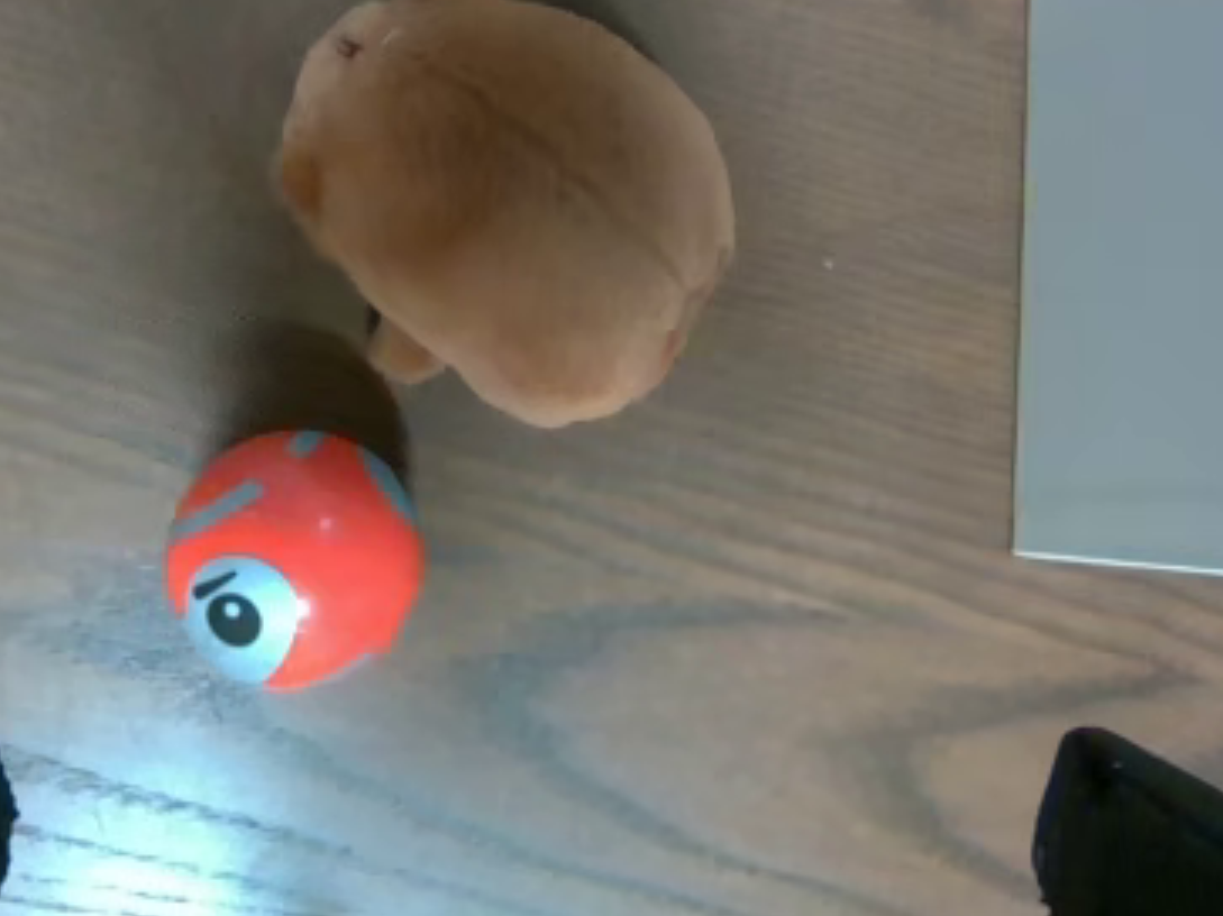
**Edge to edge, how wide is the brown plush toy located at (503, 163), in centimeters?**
10.2cm

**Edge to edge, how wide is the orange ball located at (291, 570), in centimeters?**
5.4cm

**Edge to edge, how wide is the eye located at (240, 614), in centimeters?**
2.4cm

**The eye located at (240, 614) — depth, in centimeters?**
22.9cm

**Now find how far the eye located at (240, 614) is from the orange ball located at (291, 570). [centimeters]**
1.5cm

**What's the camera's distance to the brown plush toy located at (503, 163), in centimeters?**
22.3cm

